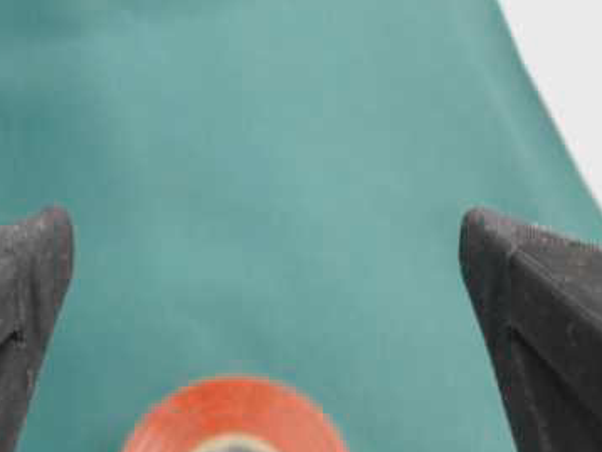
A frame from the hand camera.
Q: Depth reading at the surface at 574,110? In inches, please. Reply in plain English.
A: Along the camera's viewing axis, the surface at 574,110 is 16.6 inches out.
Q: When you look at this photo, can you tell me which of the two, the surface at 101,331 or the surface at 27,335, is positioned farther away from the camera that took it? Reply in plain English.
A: In terms of distance to the camera, between the surface at 101,331 and the surface at 27,335 the larger belongs to the surface at 101,331.
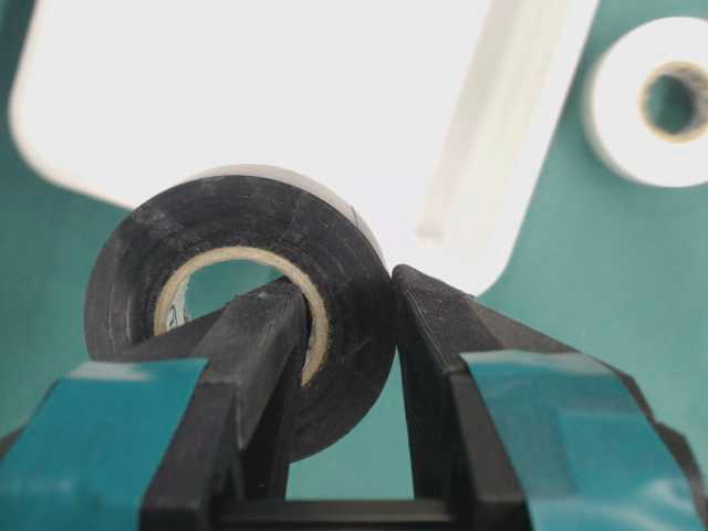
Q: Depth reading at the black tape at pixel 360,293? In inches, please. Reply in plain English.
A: Along the camera's viewing axis, the black tape at pixel 360,293 is 5.7 inches out.
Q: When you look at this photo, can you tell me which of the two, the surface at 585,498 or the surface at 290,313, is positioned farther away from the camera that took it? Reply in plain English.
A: In terms of distance to the camera, between the surface at 585,498 and the surface at 290,313 the larger belongs to the surface at 290,313.
